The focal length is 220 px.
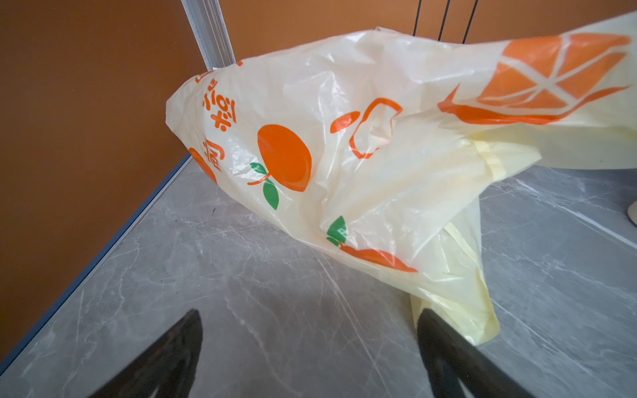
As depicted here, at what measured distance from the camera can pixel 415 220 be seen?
0.104 m

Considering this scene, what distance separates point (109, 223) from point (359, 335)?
297 millimetres

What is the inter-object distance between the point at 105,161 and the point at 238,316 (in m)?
0.239

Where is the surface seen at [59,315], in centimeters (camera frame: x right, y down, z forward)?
(-20.5, 9.2, 18.2)

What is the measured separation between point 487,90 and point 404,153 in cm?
3.6

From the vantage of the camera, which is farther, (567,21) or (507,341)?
(567,21)

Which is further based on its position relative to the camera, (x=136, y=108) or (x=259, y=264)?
(x=136, y=108)

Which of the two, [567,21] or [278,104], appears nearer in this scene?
[278,104]

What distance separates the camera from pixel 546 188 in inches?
8.38

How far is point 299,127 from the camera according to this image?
125 millimetres

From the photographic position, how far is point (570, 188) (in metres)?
0.211

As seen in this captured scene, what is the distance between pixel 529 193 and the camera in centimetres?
21.1

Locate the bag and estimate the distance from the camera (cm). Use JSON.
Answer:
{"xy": [344, 138], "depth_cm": 11.2}

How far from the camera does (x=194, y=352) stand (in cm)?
8.7

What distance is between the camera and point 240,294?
178mm

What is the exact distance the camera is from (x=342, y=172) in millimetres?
114

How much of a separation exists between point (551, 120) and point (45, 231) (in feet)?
1.221

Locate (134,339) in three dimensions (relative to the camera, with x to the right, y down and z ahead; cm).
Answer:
(-13.0, 9.9, 16.4)
